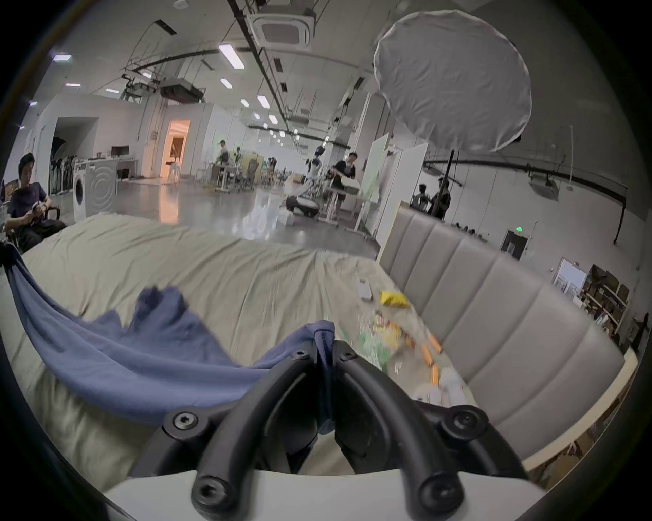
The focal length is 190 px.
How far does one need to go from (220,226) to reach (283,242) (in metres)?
0.95

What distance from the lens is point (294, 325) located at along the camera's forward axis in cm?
48.1

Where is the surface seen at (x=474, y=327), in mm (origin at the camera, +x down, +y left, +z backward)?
(184, -407, -408)

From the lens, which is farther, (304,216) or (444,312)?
(304,216)

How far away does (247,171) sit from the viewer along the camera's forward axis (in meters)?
5.31

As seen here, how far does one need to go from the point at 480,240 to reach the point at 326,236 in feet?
8.87

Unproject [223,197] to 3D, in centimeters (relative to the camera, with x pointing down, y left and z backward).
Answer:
(-153.1, 246.3, -406.6)

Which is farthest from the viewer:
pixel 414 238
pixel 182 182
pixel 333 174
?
pixel 182 182

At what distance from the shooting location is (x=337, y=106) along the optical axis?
5671 millimetres

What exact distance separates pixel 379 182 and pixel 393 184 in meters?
0.60

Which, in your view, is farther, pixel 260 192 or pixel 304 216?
pixel 260 192

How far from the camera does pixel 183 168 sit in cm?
503.1

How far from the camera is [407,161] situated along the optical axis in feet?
8.57

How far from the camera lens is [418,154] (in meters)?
2.25

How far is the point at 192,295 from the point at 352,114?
745.8 cm

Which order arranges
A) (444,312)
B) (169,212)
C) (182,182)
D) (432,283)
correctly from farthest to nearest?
(182,182) → (169,212) → (432,283) → (444,312)

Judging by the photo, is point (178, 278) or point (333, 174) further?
point (333, 174)

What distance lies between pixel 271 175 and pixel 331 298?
21.680 ft

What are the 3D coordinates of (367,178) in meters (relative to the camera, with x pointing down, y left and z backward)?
(-1.811, -0.911, -3.922)

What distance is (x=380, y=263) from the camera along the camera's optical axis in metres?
1.04

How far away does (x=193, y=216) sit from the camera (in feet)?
8.21

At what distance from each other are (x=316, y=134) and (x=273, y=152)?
1798 mm

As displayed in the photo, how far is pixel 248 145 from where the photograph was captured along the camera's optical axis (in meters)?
5.92
